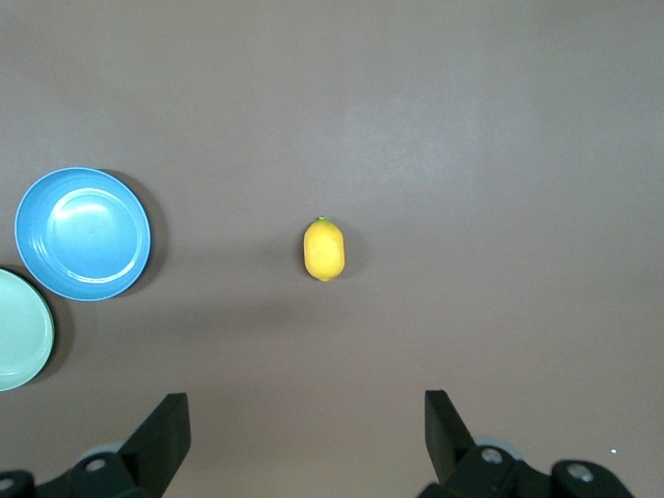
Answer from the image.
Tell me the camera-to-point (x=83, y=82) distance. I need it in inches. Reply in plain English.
It's about 22.7 inches away.
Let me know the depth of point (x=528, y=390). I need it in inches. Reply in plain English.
The depth is 25.3 inches.
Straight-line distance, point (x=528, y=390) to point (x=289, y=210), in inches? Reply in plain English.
roughly 18.8 inches
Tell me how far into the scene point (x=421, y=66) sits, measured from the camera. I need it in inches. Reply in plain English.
Somewhere near 22.5 inches.
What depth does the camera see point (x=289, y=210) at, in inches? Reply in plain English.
23.7 inches, roughly.
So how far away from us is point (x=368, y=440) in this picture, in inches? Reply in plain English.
Looks like 25.8 inches.
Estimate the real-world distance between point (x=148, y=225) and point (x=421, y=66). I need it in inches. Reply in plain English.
Around 18.0 inches, point to point.
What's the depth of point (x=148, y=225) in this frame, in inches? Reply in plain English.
23.0 inches.
